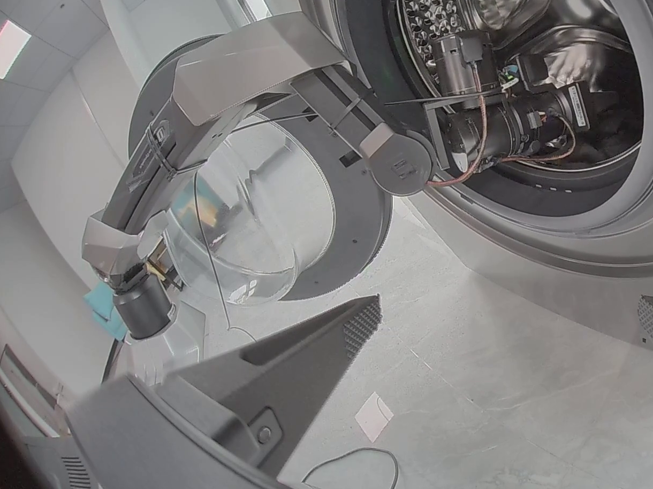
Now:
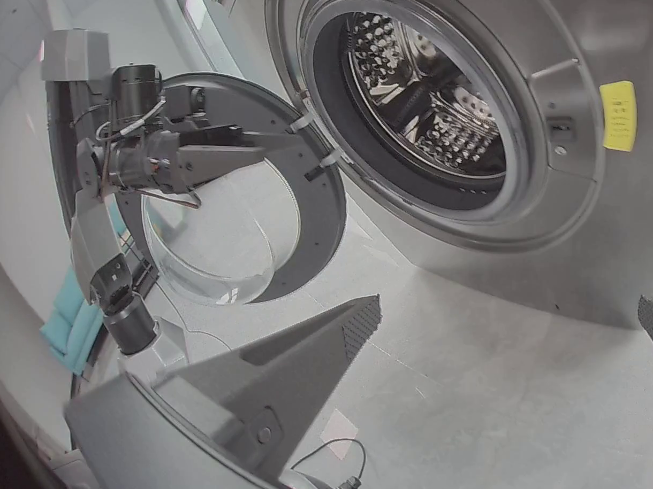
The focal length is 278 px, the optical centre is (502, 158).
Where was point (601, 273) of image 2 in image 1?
out of view
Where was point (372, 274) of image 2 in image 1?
[417, 274]
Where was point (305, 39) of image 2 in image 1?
out of view
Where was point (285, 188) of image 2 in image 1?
[318, 175]
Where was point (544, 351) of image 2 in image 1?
[616, 388]
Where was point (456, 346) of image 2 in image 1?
[510, 370]
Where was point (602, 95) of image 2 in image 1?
out of view
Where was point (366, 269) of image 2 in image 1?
[415, 268]
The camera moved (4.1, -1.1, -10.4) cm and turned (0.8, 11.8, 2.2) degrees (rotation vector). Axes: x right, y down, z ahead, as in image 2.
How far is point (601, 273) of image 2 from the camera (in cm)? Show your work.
Same point in image 1: out of view, so can't triangulate
Depth ≈ 32.6 cm
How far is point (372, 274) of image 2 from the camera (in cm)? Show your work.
Same point in image 1: (417, 274)
Lens distortion: too large to triangulate
Depth ≈ 75.3 cm
